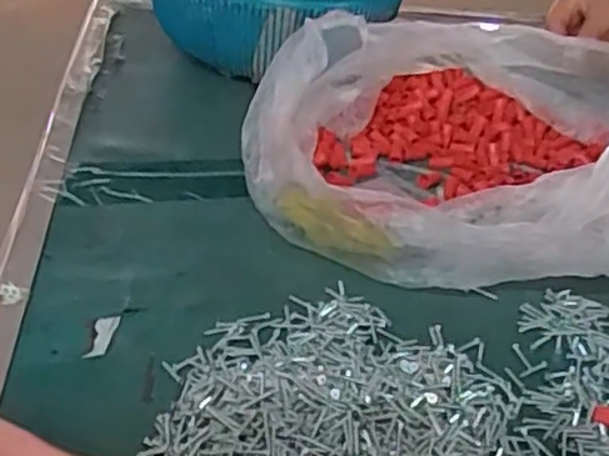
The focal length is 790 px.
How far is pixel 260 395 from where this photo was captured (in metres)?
0.415

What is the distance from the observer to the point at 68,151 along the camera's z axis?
25.85 inches

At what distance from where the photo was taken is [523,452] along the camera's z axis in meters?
0.427

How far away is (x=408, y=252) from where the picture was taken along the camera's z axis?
52.2 cm

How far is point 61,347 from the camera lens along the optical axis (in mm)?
463

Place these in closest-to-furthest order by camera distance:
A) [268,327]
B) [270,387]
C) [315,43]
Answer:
[270,387] < [268,327] < [315,43]

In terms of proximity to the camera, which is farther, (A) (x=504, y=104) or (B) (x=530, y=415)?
(A) (x=504, y=104)

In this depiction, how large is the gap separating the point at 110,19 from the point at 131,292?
499mm

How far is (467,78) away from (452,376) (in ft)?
1.332

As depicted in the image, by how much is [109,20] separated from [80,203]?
1.276ft

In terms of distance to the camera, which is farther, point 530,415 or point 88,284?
point 88,284

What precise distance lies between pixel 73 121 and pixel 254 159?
193 millimetres

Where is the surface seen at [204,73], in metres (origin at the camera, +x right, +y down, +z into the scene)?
(-0.104, -0.161, 0.821)

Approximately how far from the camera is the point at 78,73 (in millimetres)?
767

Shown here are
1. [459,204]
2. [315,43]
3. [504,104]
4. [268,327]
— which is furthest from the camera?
[504,104]

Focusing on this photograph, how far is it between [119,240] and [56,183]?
0.087m

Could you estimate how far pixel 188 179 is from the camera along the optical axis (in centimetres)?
63.4

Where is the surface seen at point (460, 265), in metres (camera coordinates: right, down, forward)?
(0.103, 0.025, 0.520)

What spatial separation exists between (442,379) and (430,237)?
4.00 inches

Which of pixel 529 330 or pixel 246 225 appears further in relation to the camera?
pixel 246 225

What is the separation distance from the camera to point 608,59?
712 mm

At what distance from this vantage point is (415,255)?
1.715 ft

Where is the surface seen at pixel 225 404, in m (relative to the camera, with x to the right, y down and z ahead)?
(-0.041, 0.092, 0.413)
